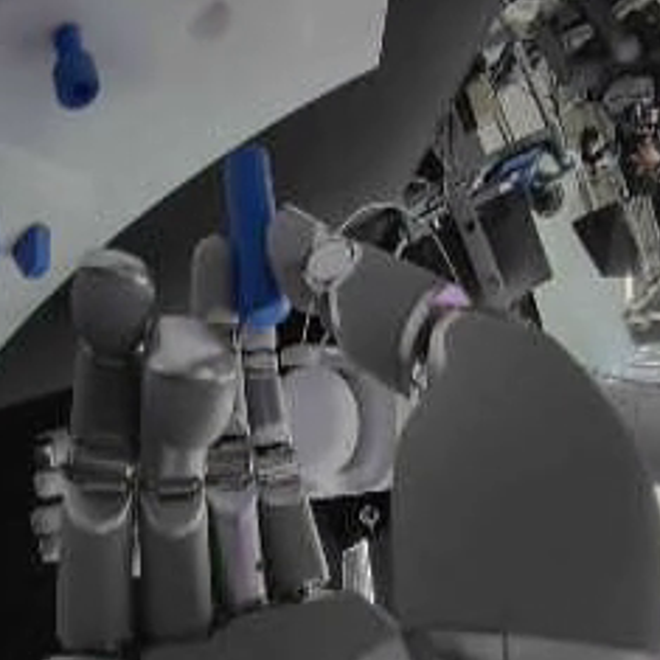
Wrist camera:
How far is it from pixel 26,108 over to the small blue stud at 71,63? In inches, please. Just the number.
1.4
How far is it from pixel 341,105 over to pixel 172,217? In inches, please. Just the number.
5.4
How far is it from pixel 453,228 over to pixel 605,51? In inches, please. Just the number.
59.7
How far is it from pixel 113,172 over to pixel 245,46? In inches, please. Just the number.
3.3
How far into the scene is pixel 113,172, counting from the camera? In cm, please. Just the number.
16.8
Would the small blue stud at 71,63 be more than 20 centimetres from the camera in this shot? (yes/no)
no
